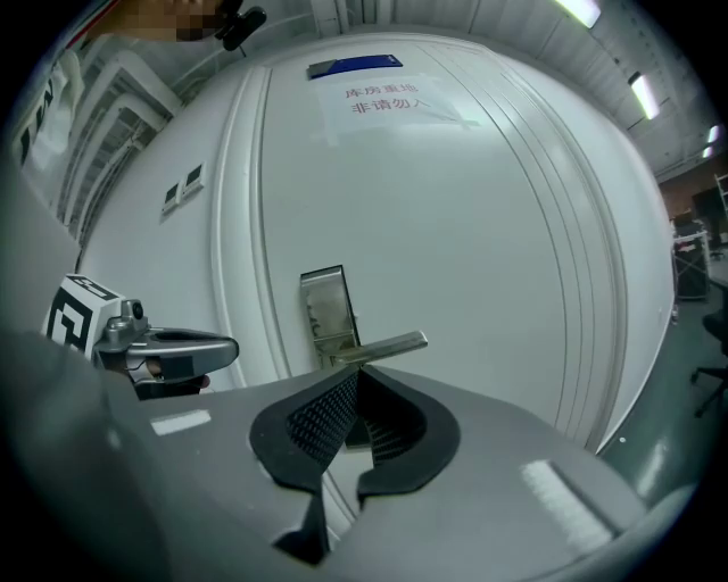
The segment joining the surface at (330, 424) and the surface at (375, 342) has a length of 177 mm.
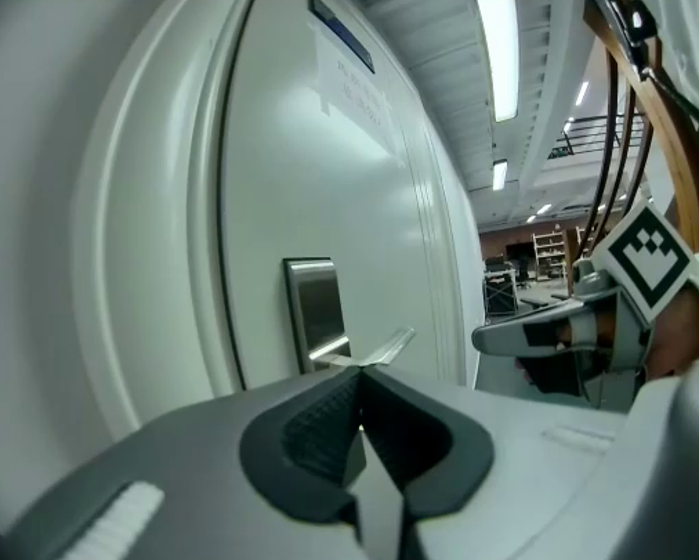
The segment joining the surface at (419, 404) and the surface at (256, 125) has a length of 266 mm.
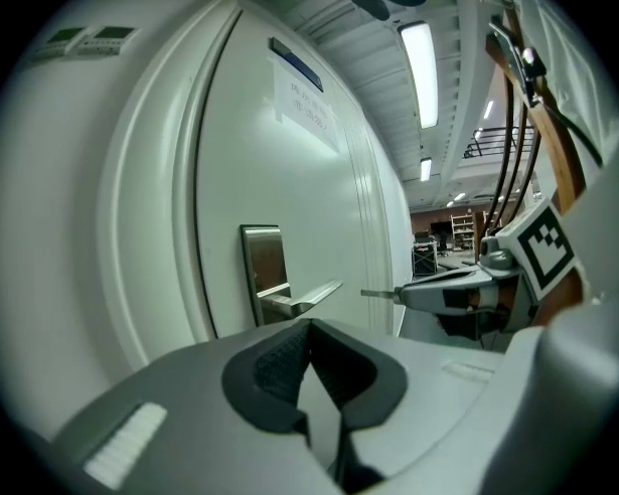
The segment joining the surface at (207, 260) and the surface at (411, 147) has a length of 2985 mm.
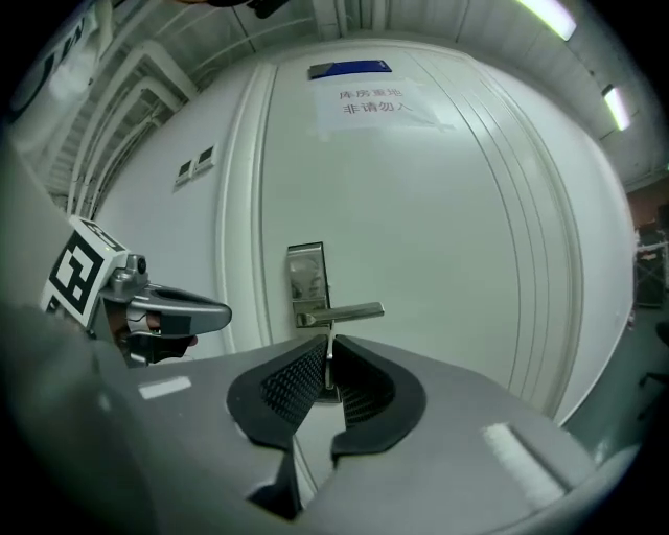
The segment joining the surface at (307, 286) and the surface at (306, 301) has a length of 26 mm.
